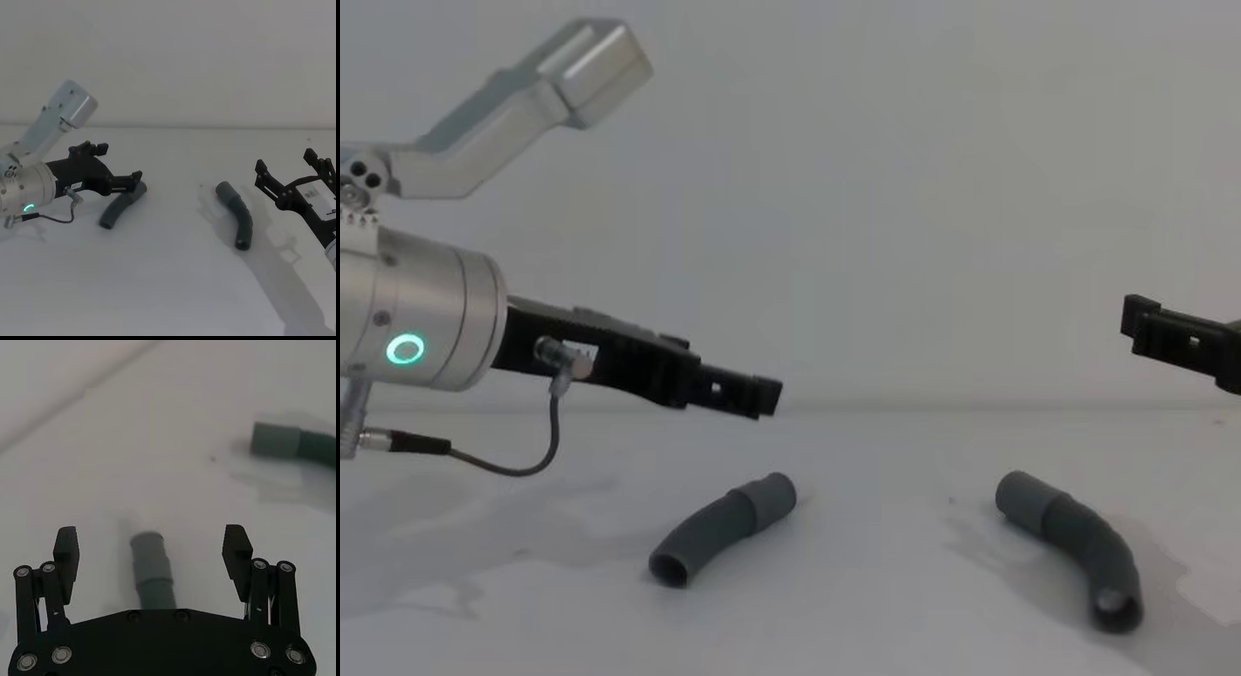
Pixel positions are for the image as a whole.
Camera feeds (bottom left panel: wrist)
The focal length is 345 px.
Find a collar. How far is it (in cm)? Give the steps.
Pixel: (151, 563)
Edge pixels: (134, 573), (170, 568)
Apparent size = sqrt((170 - 134)^2 + (573 - 568)^2) = 36 px
Physical size ≈ 2.8 cm
Distance = focal length * physical size / apparent size = 345 * 2.8 / 36 = 26.8 cm
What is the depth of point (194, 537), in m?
0.278
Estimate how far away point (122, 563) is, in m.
0.270
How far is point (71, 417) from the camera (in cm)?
37.8
